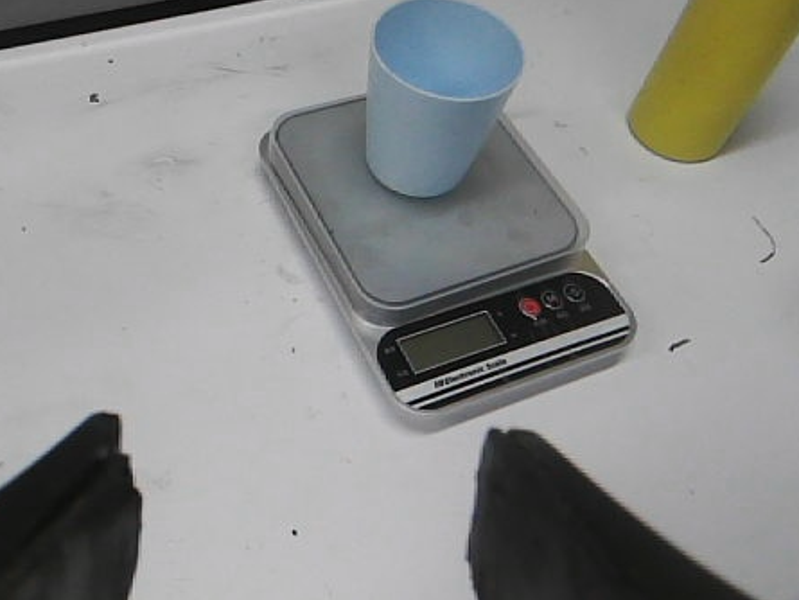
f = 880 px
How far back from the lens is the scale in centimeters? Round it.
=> 46
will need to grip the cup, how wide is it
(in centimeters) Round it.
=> 7
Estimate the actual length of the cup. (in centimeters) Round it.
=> 10
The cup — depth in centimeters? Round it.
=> 46
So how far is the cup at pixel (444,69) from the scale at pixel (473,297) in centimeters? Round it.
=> 12
